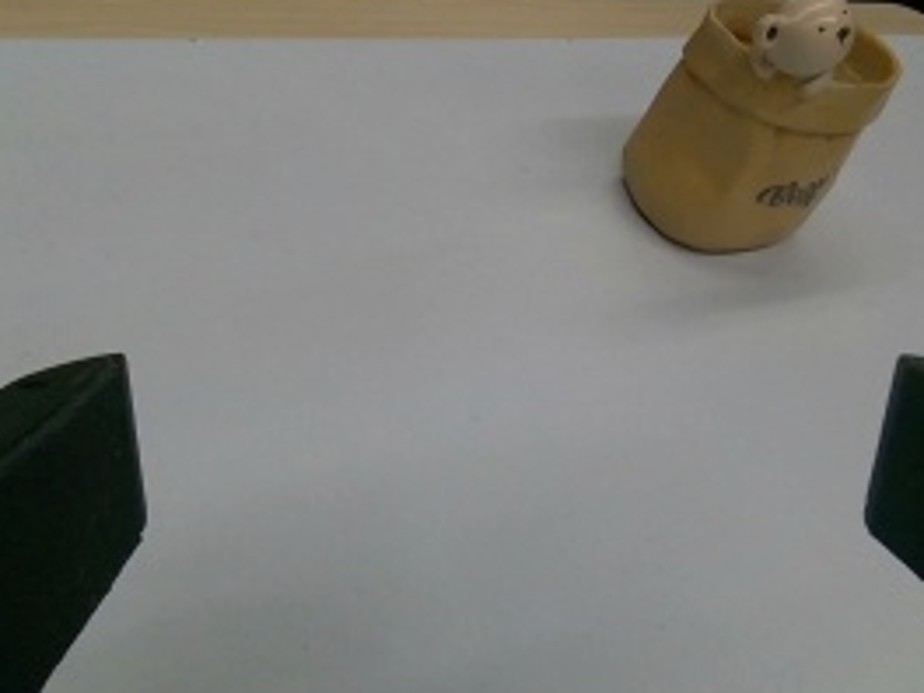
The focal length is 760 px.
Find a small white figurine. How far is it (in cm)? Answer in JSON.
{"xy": [803, 33], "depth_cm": 24.1}
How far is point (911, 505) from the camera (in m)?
0.087
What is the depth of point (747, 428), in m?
0.253
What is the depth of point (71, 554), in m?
0.075
